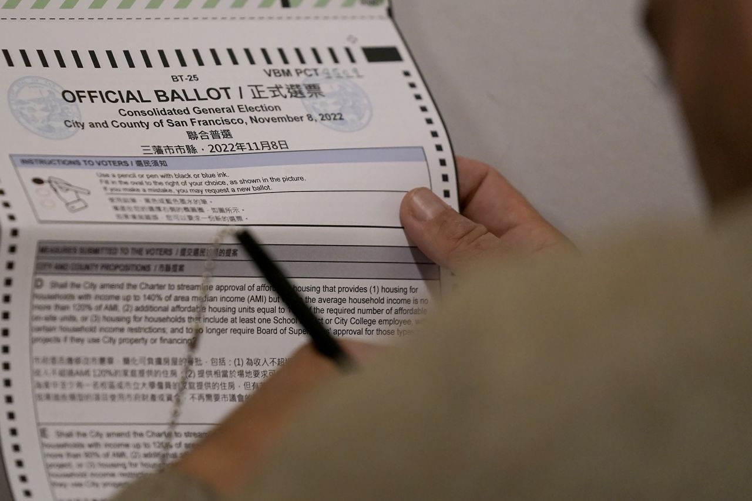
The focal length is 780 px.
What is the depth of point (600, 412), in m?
0.187
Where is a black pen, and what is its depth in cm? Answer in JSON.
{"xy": [295, 303], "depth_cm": 33.0}
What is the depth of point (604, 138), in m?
0.395
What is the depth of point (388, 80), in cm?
36.8
